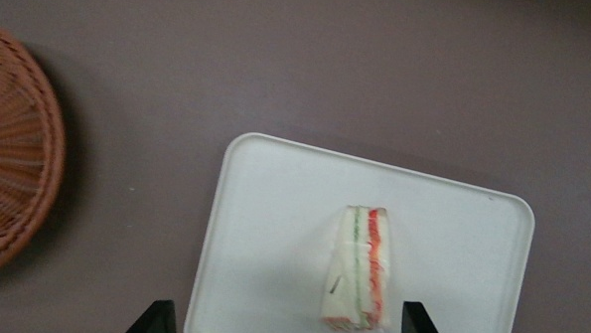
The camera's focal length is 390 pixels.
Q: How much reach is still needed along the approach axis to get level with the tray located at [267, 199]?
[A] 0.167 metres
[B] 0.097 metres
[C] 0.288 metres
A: [C] 0.288 metres
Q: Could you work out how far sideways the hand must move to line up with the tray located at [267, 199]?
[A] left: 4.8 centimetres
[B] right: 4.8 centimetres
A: [A] left: 4.8 centimetres
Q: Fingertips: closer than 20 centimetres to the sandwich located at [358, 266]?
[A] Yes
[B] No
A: [B] No
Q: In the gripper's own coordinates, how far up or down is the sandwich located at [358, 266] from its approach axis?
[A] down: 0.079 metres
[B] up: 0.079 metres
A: [A] down: 0.079 metres
